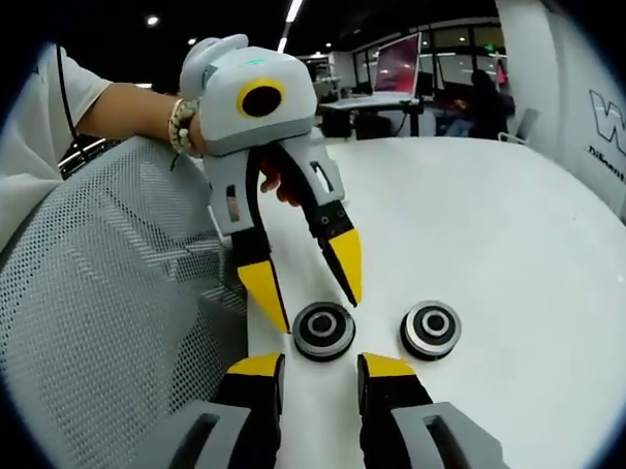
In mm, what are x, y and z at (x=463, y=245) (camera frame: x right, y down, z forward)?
(164, 10, 198)

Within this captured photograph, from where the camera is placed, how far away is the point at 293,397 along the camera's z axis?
11.4 cm

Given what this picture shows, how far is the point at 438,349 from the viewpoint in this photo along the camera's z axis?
10.8 centimetres

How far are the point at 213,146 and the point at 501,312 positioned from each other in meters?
0.256

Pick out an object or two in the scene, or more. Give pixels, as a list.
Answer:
- dark rubber ring (300, 332)

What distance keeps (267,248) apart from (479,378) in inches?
6.87

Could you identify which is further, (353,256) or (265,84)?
(353,256)

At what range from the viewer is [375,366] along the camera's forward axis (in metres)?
0.085

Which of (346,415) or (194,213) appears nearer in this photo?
(346,415)

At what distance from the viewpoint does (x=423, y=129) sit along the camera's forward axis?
5.521 ft

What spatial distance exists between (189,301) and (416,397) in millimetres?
177

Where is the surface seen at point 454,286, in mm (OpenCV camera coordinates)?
(125, 45, 161)

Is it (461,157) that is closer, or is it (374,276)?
(374,276)

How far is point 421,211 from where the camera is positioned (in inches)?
10.14

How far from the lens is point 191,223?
0.671 feet

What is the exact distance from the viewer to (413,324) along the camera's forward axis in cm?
12.6

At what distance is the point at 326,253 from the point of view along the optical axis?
14.5 cm

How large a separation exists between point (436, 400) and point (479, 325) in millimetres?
72
